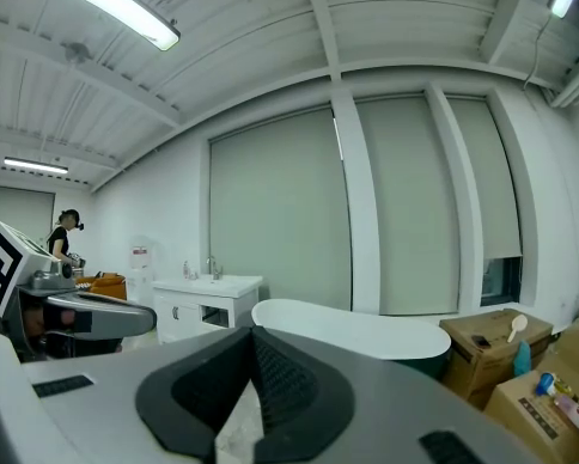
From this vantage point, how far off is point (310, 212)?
170 cm.
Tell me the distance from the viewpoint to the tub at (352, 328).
125 cm.
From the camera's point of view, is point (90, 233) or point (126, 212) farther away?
Point (90, 233).
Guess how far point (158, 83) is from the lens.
128 cm.
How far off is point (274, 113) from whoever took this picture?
178 cm.
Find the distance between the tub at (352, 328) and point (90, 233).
537 cm.
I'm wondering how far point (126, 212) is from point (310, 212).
307 cm.
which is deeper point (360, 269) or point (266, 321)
Point (360, 269).
